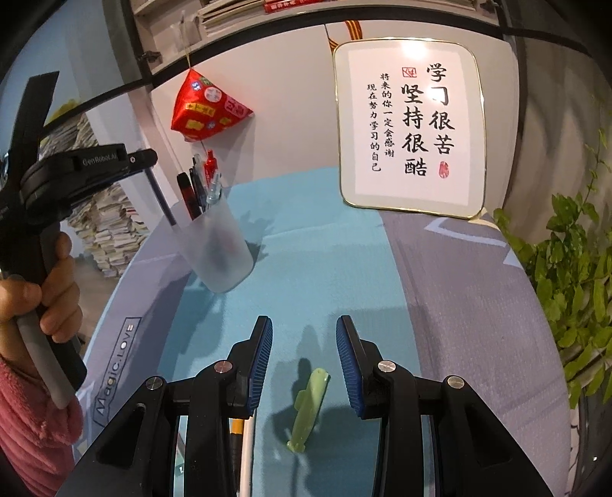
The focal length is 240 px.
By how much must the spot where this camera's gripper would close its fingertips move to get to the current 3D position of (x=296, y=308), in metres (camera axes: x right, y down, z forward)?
(-0.009, 0.008, 0.090)

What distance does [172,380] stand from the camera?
0.608 feet

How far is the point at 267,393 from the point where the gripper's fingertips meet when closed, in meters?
0.084

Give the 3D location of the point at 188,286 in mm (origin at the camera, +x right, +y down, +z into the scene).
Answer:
(-147, 33, 273)

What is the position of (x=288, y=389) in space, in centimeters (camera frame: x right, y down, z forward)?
(-1.3, 10.1, 16.6)

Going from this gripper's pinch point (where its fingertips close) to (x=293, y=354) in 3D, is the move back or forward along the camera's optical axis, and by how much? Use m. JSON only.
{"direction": "forward", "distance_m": 0.058}

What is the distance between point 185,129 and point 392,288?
50.7 cm

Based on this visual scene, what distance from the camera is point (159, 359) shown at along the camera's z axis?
0.205 m

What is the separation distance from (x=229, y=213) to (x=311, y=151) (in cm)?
44.8

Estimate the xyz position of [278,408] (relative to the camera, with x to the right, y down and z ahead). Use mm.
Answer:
(-20, 114, 156)

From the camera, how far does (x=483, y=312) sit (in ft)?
0.538

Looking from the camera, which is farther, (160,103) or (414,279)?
(160,103)

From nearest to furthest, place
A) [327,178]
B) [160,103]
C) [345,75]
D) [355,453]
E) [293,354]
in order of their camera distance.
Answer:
[355,453] < [293,354] < [345,75] < [327,178] < [160,103]

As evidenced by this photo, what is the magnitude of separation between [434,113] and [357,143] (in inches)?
4.31

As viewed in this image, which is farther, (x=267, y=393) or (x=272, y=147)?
(x=272, y=147)

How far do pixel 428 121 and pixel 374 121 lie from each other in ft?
0.225

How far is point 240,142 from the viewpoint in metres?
0.580

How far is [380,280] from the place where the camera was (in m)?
0.219

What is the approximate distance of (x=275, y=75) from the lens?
436 millimetres

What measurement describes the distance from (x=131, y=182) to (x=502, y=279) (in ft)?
3.102

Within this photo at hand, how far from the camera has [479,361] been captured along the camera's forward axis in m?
0.137

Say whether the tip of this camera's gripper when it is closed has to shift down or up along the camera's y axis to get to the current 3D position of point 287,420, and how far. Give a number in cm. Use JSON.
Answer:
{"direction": "down", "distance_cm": 8.3}

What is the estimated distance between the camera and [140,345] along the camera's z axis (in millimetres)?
222

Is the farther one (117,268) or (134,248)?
(117,268)

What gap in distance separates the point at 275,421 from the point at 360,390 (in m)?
0.116

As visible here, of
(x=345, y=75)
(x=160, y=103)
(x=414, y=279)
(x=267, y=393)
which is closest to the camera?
(x=267, y=393)

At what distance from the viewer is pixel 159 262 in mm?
327
